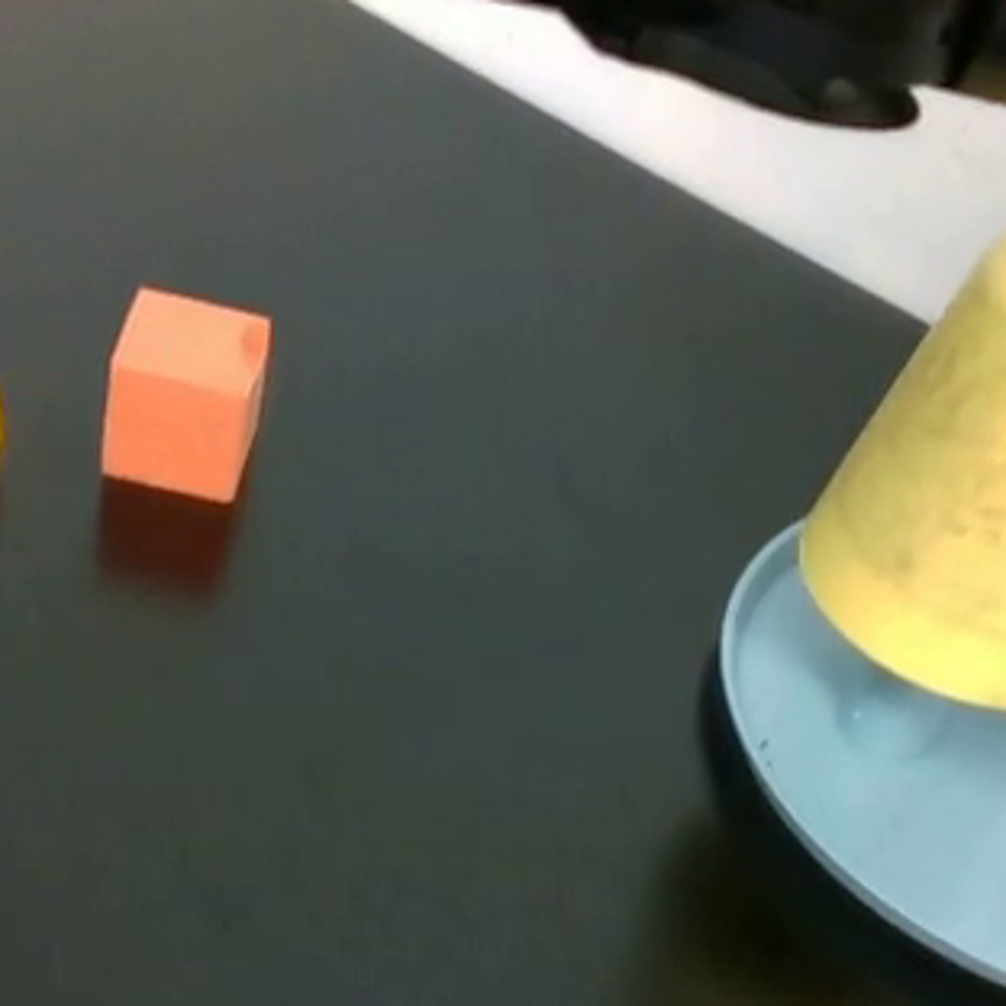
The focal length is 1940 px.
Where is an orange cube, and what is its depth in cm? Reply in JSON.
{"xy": [188, 359], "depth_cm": 46.4}
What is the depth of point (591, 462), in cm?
52.7
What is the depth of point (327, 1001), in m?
0.391
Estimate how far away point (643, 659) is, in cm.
47.8
